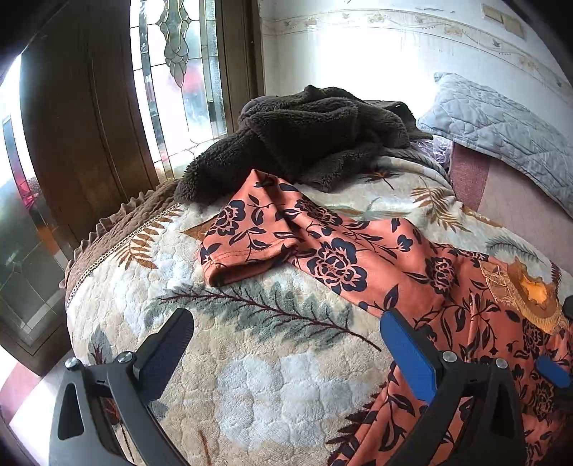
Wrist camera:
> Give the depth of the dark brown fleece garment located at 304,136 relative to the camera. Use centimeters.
approximately 36.6 cm
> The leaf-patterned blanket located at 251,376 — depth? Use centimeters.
approximately 16.3 cm
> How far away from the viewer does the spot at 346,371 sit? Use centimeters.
approximately 16.2 cm
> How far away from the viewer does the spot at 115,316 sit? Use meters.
approximately 0.197 m
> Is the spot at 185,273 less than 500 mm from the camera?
yes
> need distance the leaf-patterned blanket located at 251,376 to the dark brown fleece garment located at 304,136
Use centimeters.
approximately 37.8 cm
